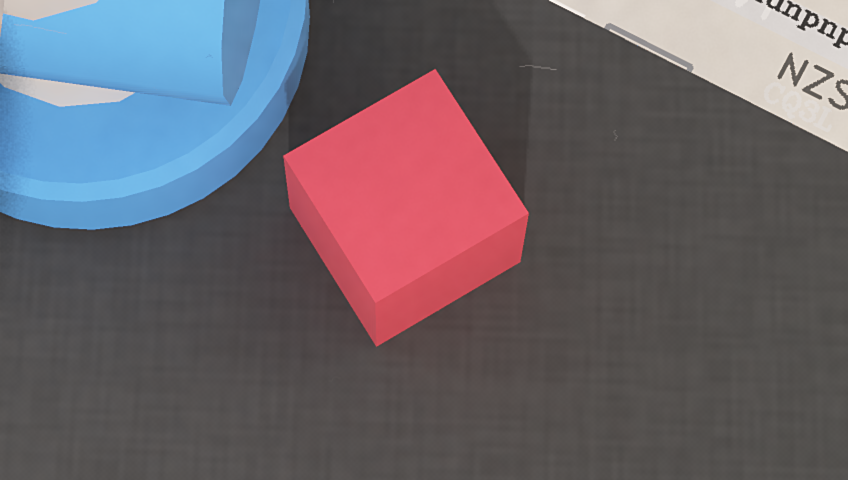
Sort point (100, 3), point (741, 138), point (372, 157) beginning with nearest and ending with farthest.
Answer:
point (100, 3)
point (372, 157)
point (741, 138)

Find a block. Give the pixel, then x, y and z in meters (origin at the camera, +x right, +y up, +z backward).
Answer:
[406, 207], at (-0.005, 0.009, -0.709)

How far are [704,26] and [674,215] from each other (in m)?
0.059

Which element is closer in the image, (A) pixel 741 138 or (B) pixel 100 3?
(B) pixel 100 3

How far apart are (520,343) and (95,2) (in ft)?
0.572

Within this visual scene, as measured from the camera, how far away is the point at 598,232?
75.8 cm

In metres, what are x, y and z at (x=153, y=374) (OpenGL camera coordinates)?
(-0.077, -0.038, -0.745)

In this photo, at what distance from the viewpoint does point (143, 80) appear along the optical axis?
2.180 ft

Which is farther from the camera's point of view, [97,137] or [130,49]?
[97,137]

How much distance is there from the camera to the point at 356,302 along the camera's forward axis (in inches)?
28.98

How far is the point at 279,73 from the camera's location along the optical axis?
0.736 meters

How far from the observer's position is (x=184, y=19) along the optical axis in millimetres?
643

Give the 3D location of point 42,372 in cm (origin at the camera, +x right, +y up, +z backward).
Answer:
(-10.8, -3.7, -74.4)

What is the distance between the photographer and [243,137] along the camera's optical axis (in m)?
0.736

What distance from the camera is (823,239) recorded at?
758mm

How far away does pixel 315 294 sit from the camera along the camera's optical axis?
0.752 meters

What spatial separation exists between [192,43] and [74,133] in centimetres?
9.2

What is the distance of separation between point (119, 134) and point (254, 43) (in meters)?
0.046
